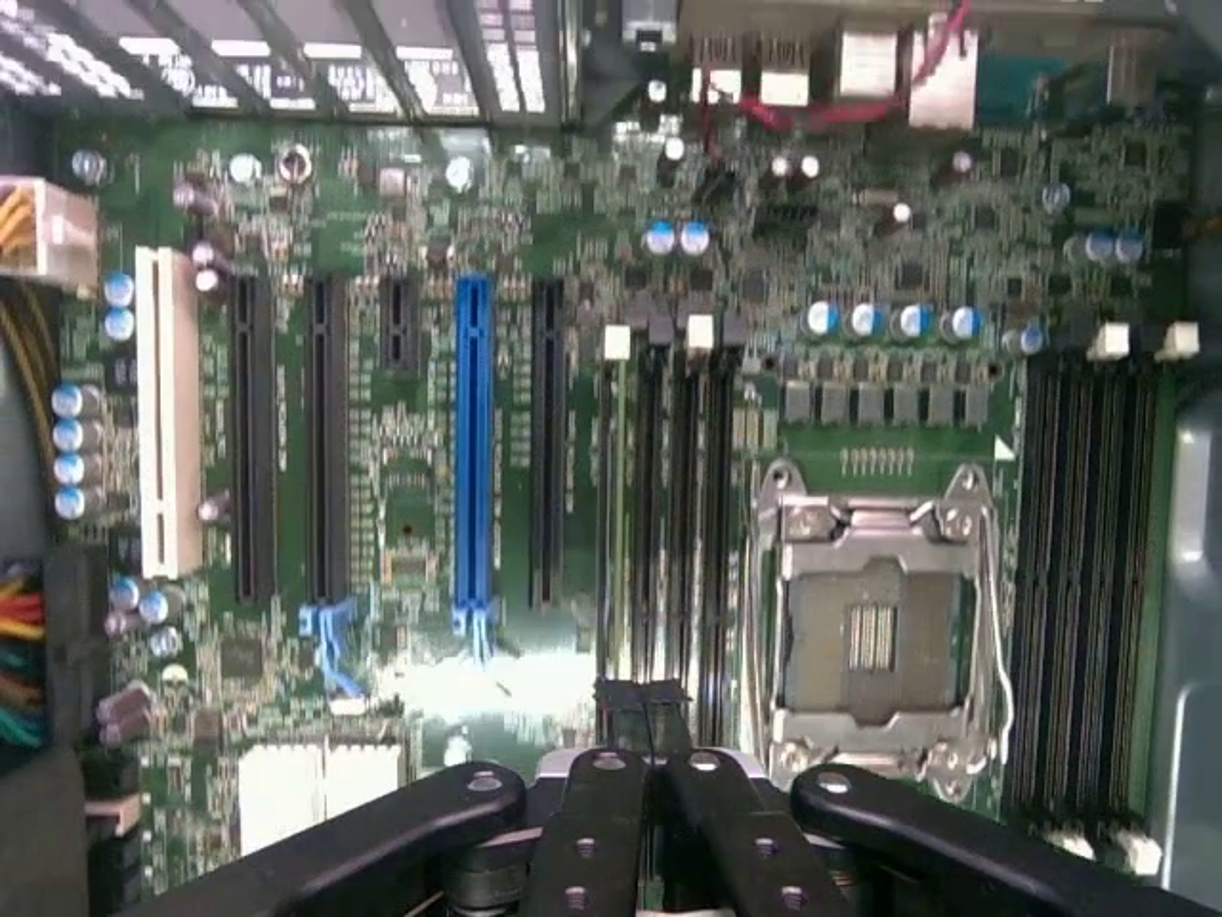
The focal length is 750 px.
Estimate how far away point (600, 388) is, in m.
0.214
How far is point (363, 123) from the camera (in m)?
0.207
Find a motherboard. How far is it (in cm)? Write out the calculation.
Location: (472, 434)
Opposite edges: (59, 507), (1072, 495)
Span in pixels = sqrt((1072 - 59)**2 + (507 - 495)**2) = 1013 px
Real span ~ 28.7 cm
Depth = focal length * real span / span in pixels = 750 * 28.7 / 1013 = 21.2 cm
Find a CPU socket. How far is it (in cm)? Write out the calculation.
Location: (888, 667)
Opposite edges: (772, 634), (999, 624)
Span in pixels = sqrt((999 - 772)**2 + (634 - 624)**2) = 227 px
Real span ~ 6.9 cm
Depth = focal length * real span / span in pixels = 750 * 6.9 / 227 = 22.8 cm
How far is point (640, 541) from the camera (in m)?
0.217
